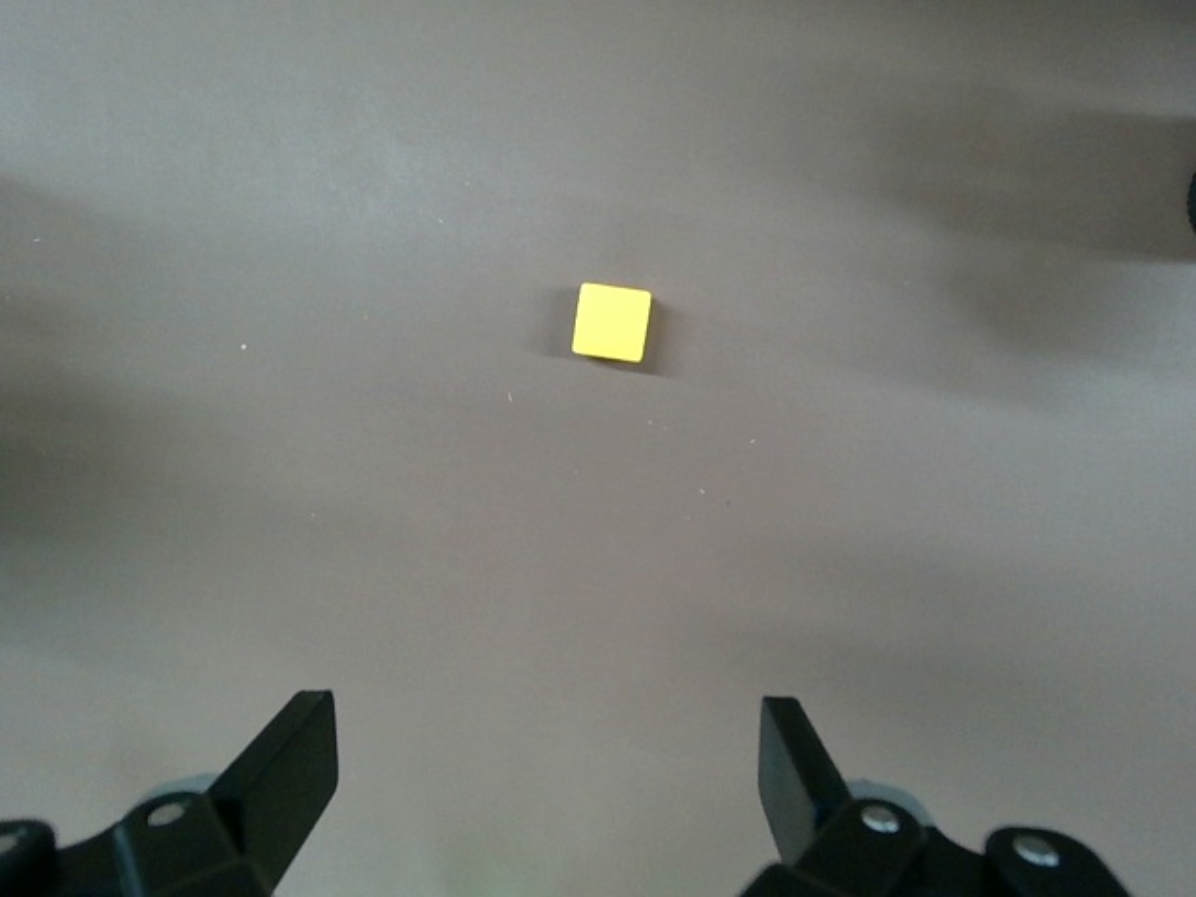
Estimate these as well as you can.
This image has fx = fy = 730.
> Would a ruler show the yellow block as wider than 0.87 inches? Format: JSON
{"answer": true}
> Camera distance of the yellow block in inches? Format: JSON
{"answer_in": 20}
